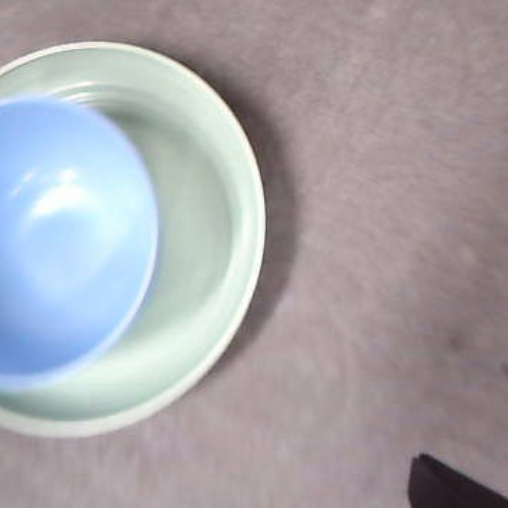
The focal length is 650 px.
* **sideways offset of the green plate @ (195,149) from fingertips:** right by 1.2 cm
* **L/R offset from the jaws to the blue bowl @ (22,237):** left by 7.9 cm
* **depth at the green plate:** 32.4 cm
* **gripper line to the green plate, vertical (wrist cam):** up by 3.5 cm
